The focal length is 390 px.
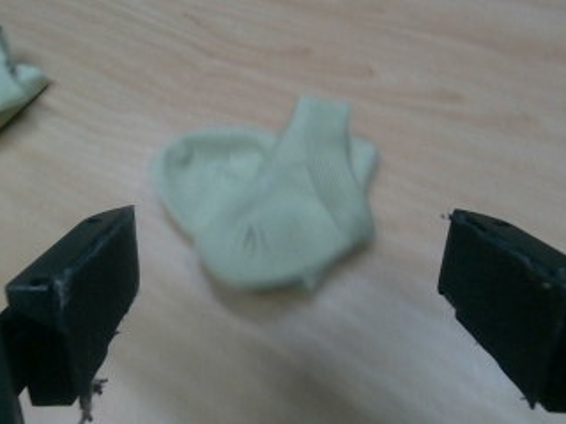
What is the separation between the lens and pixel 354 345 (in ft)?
0.480

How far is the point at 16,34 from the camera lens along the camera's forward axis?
258 mm

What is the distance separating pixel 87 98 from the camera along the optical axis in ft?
0.723

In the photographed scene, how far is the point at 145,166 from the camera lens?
192mm

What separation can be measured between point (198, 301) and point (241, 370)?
0.105 ft

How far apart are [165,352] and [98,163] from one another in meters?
0.107

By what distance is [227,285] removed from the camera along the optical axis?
15.8 cm

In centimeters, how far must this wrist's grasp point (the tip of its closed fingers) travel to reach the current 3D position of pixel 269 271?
5.3

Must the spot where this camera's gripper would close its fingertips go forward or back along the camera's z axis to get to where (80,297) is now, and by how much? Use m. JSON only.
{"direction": "back", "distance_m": 0.046}

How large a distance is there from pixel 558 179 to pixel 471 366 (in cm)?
10.3

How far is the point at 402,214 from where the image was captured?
0.582 ft

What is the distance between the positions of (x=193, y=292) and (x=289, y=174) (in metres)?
0.073

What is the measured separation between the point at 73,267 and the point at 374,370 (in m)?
0.114

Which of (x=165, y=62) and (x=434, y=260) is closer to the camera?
(x=434, y=260)

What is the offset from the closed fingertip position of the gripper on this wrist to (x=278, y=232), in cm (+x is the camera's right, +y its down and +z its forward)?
(-0.1, 0.3, 5.9)

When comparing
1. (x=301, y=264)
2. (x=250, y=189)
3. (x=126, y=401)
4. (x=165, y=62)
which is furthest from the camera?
(x=165, y=62)

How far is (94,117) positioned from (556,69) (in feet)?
0.869

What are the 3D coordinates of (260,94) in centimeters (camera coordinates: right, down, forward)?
(-1.3, -6.8, 22.1)

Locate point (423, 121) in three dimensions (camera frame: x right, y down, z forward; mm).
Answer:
(73, -48, 209)

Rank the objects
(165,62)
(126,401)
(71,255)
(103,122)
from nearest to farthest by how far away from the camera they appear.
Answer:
(71,255)
(126,401)
(103,122)
(165,62)

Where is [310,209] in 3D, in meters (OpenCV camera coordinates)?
(0.012, -0.001, 0.178)

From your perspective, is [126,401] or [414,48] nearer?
[126,401]

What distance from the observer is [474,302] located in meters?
0.086

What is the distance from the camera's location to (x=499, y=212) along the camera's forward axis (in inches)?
7.03

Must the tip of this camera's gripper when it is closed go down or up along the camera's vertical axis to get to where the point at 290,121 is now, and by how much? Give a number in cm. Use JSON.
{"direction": "up", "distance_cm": 5.5}

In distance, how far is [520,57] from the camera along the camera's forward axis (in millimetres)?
237

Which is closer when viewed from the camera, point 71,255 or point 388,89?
point 71,255
